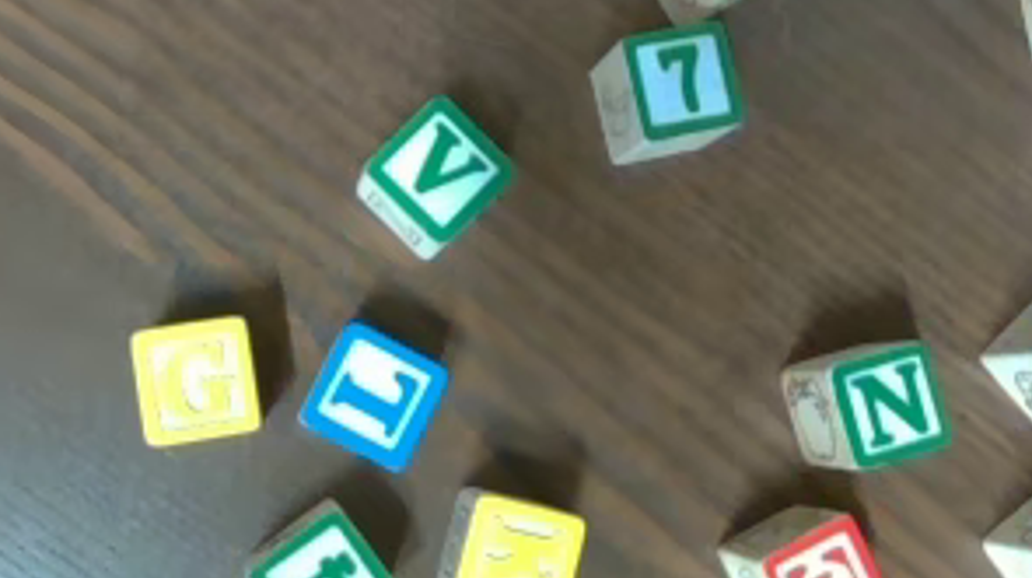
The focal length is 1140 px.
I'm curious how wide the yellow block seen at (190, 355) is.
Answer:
roughly 3.0 cm
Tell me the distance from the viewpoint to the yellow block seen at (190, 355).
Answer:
roughly 29.5 cm
